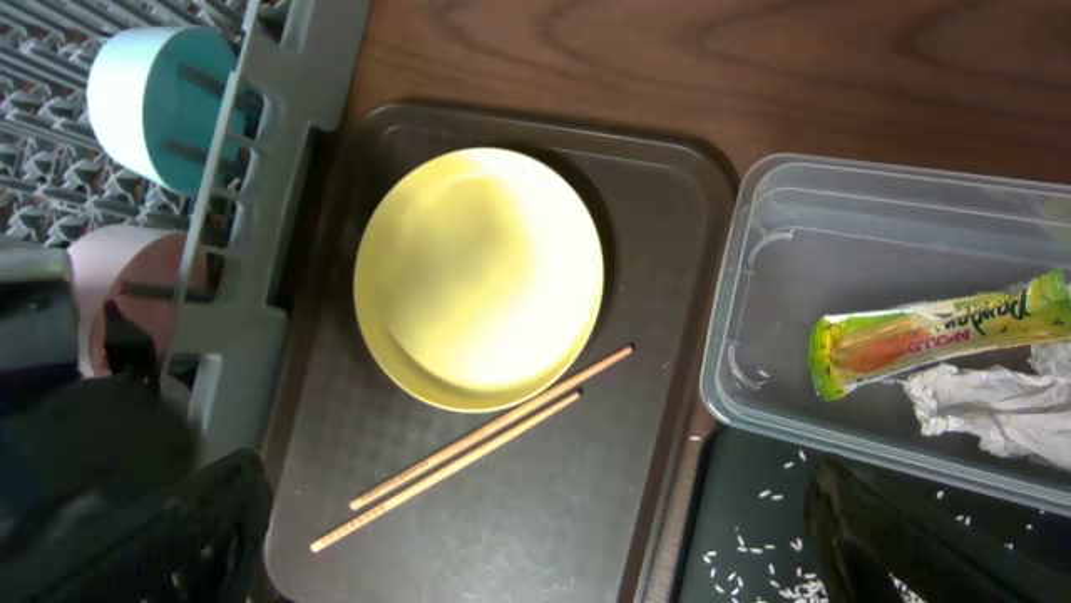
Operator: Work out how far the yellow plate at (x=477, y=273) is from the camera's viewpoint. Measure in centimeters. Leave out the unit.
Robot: 40.2
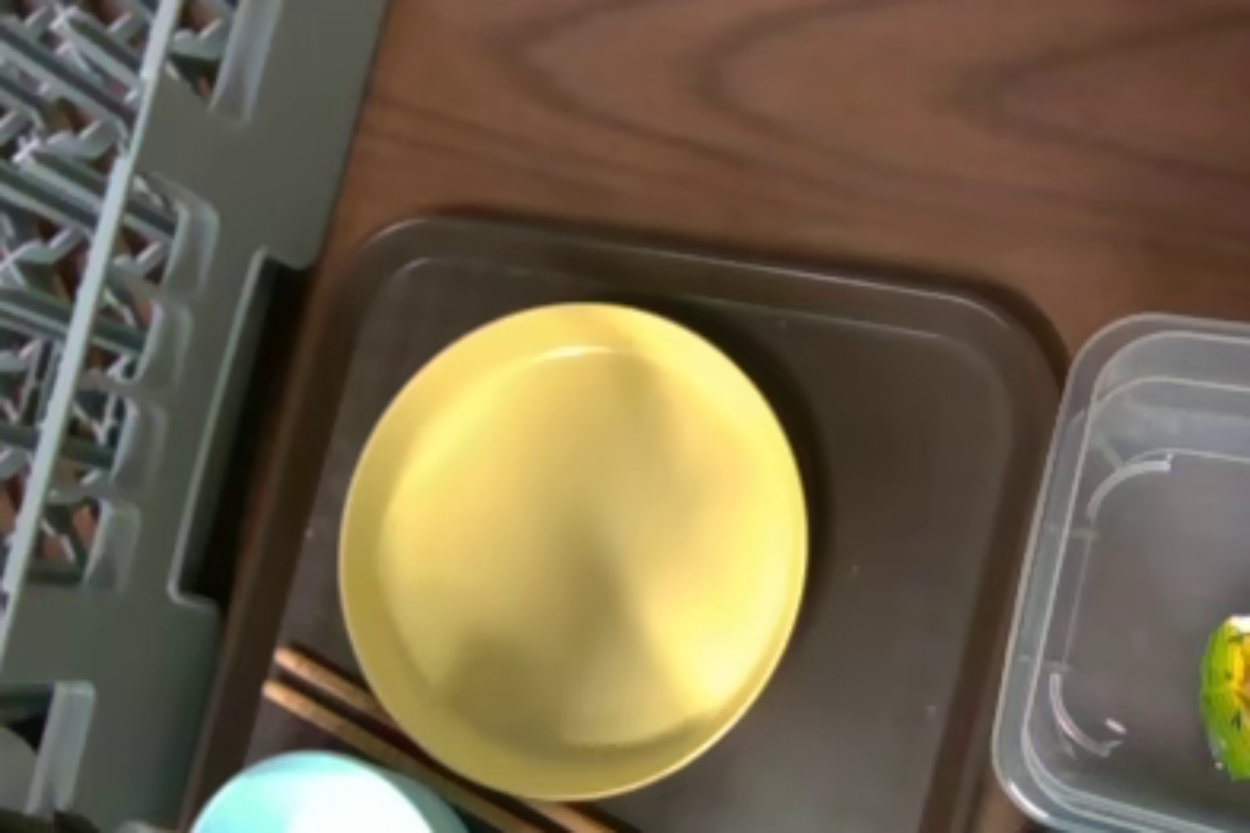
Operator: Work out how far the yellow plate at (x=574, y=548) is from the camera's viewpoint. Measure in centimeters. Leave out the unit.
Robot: 40.2
